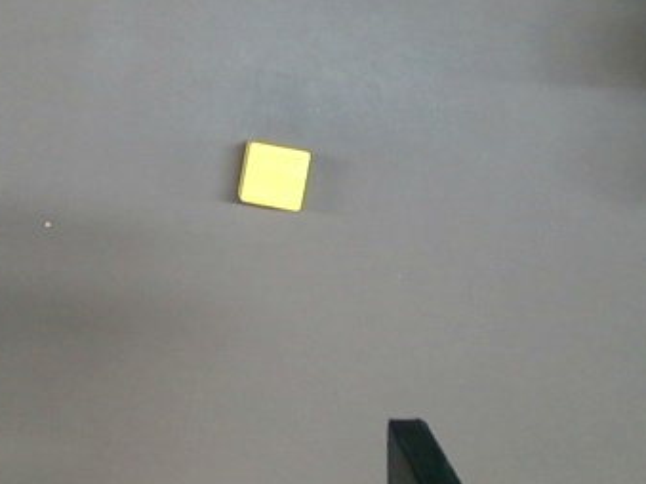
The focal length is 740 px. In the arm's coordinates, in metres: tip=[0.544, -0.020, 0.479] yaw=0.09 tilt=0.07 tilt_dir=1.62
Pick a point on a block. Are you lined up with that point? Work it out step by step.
Block: pixel (275, 176)
Spot straight below the gripper: (201, 210)
Offset right in the picture ≈ 0.060 m
Offset up in the picture ≈ 0.032 m
Picture right, in the arm's axes = (cos(yaw), sin(yaw)) = (cos(0.09), sin(0.09)) = (0.996, 0.090)
Picture up, in the arm's axes = (-sin(yaw), cos(yaw)) = (-0.090, 0.996)
Move = offset right · picture right + offset up · picture up = 0.060 · (0.996, 0.090) + 0.032 · (-0.090, 0.996) = (0.057, 0.037) m
Goal = tip + move = (0.544, -0.020) + (0.057, 0.037) = (0.601, 0.017) m
Distance to move = √(0.057² + 0.037²) = 0.068 m
Lined up (within 0.02 m)? 0.068 ≥ 0.02, so no
